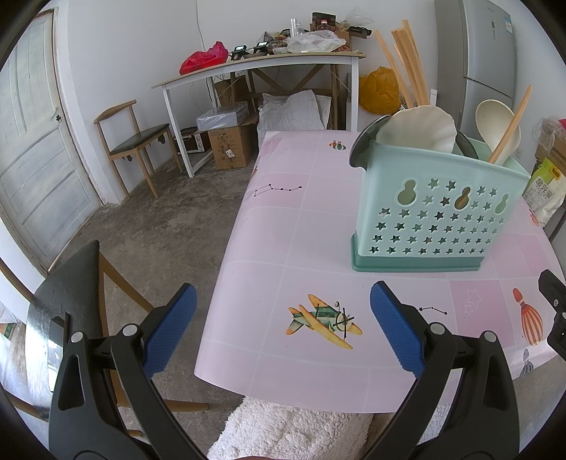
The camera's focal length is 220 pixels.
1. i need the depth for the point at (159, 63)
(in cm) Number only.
129
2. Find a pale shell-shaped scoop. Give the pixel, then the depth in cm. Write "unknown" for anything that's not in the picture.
(417, 131), 12 centimetres
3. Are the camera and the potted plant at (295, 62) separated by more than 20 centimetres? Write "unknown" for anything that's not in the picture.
unknown
